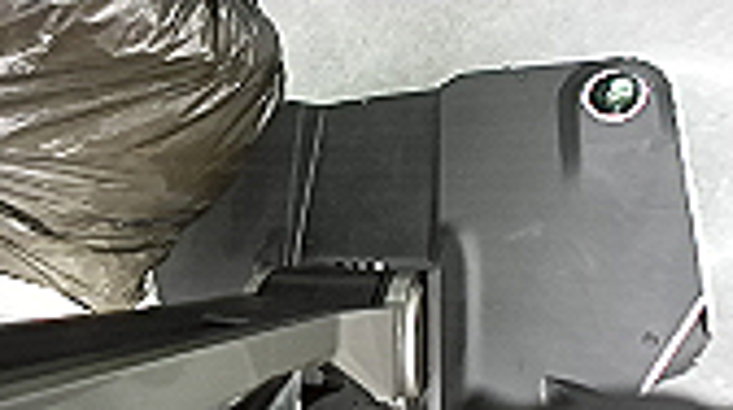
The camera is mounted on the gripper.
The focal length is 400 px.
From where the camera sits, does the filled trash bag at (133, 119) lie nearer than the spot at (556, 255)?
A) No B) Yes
B)

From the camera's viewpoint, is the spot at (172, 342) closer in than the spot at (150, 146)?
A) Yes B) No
A)

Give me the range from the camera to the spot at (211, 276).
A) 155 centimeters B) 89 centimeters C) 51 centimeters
C)

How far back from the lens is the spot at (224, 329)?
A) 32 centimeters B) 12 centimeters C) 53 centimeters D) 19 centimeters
D)

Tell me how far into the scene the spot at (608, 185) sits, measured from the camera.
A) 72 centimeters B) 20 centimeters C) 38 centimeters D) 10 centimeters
C)

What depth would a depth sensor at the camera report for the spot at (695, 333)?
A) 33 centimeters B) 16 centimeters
A)

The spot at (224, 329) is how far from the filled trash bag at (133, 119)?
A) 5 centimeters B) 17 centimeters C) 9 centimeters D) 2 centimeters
B)

